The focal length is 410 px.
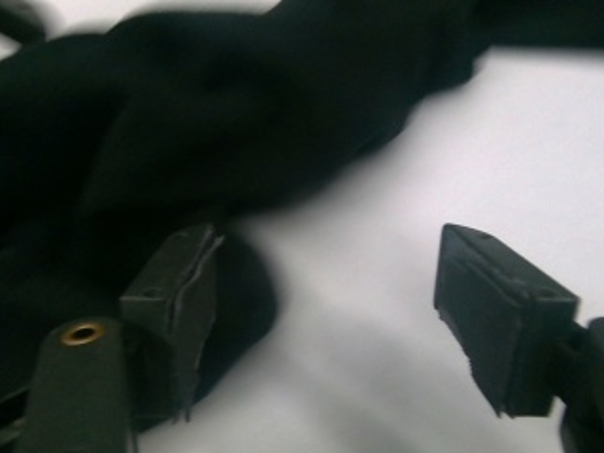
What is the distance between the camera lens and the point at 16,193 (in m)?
0.161

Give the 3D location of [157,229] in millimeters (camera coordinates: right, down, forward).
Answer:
(-57, 1, 159)

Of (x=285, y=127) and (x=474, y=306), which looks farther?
(x=285, y=127)

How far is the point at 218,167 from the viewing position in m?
0.162

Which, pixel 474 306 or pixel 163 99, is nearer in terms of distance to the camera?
pixel 474 306

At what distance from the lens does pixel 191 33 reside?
0.542ft

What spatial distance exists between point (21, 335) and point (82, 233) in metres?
0.040

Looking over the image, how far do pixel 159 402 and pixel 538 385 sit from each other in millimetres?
66

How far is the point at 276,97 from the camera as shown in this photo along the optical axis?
0.537 feet

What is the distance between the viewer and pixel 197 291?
0.080 metres

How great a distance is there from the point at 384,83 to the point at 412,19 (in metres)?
0.031

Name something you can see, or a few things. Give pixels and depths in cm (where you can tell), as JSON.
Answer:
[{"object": "dark fabric", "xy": [176, 133], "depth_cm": 15.1}, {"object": "white cover", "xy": [553, 168]}]

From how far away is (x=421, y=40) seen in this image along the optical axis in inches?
7.32

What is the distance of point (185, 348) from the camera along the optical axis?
74 mm

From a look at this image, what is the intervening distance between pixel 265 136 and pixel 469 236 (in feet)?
0.321

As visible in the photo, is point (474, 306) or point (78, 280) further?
point (78, 280)

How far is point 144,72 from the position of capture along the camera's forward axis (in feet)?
0.544

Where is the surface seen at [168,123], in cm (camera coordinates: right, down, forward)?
(-5.0, -3.9, 15.3)
